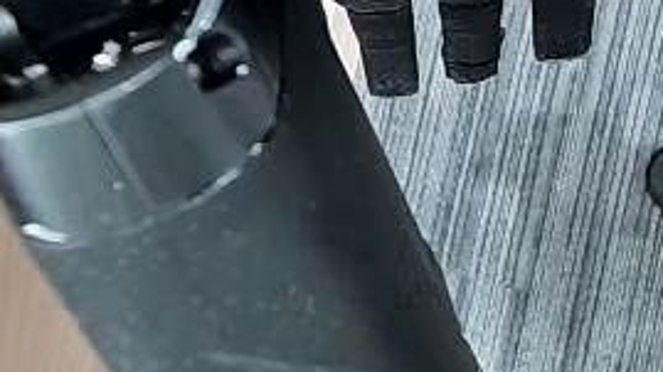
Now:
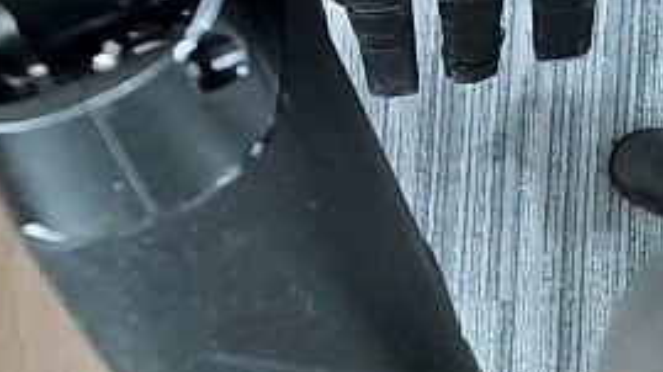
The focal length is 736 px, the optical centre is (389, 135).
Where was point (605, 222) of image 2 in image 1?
[631, 228]
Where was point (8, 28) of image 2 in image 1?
on the gripper
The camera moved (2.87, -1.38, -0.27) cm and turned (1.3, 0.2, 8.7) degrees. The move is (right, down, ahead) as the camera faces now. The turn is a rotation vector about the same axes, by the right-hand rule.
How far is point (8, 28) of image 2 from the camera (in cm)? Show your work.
Match in image 1: it moves with the camera, so can't triangulate
Estimated depth ≈ 6.7 cm
